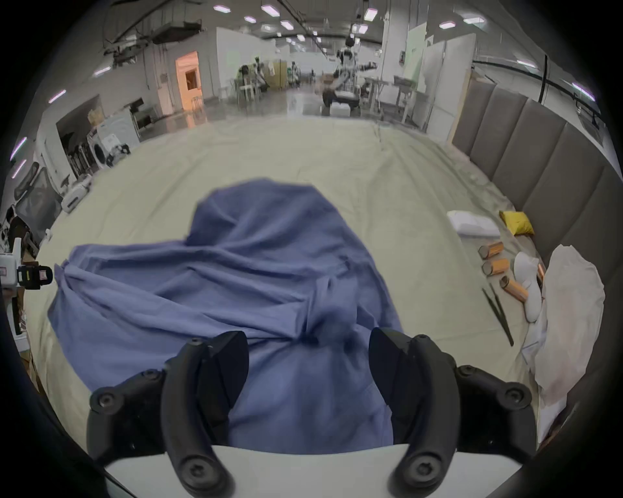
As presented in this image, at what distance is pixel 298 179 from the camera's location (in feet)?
1.010

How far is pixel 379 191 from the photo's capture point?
294 mm

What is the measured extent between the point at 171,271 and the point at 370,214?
0.280m

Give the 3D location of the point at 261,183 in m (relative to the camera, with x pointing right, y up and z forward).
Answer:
(-0.068, 0.089, 0.236)

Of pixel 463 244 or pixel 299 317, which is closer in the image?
pixel 299 317

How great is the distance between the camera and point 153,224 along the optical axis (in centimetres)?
24.0

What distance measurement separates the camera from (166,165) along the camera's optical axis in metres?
0.378

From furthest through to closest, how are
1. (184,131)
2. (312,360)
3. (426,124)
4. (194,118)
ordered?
(194,118) > (426,124) > (184,131) > (312,360)

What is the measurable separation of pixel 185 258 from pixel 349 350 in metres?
0.213

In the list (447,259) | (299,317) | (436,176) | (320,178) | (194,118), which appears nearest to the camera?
(299,317)

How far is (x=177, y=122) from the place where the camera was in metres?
3.217

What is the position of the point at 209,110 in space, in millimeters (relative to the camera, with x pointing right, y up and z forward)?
(-2733, 3713, 3503)

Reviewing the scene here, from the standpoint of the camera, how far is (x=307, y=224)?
224mm

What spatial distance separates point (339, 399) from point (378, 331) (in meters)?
0.093

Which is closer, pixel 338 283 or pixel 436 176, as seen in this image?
pixel 338 283

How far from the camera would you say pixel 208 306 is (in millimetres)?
184

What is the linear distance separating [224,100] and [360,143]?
6.630m

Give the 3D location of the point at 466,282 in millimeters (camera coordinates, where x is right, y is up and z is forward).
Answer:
(210, -45, 189)

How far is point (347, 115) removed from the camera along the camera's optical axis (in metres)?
2.453

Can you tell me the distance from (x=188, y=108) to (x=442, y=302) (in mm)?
7627

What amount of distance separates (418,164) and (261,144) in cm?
40.1

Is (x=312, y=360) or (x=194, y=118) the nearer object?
(x=312, y=360)

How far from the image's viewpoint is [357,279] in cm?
18.9
